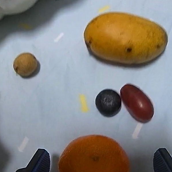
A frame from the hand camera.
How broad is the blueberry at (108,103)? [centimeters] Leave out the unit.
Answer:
2.1
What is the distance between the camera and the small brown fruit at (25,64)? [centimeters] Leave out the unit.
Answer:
14.5
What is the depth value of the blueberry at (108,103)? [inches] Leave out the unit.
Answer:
5.4
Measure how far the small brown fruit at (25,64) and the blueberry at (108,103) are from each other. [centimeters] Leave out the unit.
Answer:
8.2
